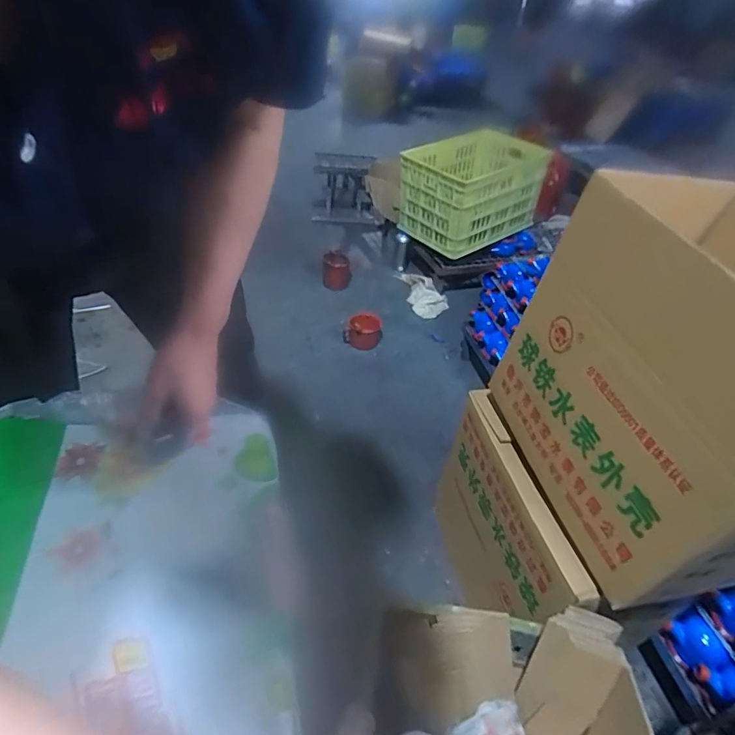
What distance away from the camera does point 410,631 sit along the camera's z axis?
693mm

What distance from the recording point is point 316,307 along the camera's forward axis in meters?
1.772

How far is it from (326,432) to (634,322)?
97.5 centimetres

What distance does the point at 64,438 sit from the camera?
0.550 m

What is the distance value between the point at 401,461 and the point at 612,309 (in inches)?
32.69

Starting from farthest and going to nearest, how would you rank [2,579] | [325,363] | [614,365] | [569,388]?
[325,363] > [569,388] > [614,365] > [2,579]

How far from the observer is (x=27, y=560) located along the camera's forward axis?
17.41 inches

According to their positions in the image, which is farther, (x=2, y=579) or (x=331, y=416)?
(x=331, y=416)

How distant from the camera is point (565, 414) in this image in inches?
26.08

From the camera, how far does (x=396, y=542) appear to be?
110.6cm

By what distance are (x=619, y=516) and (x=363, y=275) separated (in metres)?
1.493

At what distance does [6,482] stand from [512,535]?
2.278 ft

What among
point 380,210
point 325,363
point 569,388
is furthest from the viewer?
point 380,210

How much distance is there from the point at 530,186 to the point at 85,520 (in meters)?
1.681

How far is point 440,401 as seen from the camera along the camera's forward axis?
4.659 ft

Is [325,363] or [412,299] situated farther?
[412,299]

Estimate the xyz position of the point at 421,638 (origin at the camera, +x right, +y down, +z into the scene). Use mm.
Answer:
(77, 391, 682)

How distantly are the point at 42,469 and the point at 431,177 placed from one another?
1511mm

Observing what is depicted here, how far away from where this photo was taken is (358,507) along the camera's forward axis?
118.2 centimetres

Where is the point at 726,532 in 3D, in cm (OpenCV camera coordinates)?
(34.8, 16.0, 45.9)

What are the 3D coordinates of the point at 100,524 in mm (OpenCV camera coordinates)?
(-271, 160, 482)

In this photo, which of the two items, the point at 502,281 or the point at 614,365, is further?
the point at 502,281

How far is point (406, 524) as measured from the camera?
1.142m
